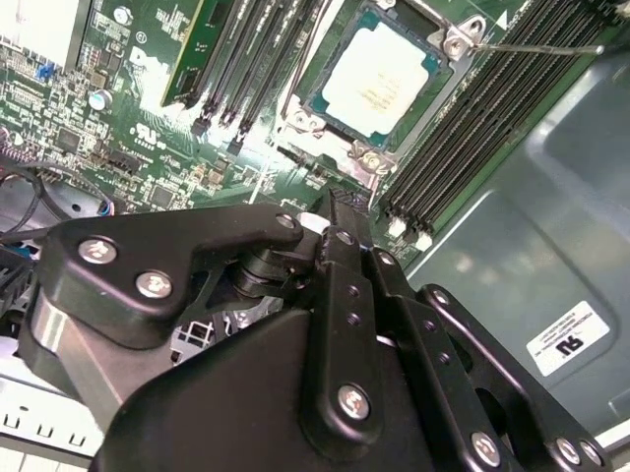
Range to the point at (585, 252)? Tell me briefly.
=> The depth is 6.2 inches.
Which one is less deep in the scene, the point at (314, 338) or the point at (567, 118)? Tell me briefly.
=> That would be the point at (314, 338).
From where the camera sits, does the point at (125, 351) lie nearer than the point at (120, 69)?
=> yep
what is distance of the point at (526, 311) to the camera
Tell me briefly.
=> The camera is 6.7 inches from the point at (526, 311).
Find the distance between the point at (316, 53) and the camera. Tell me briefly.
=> Depth: 7.6 inches.
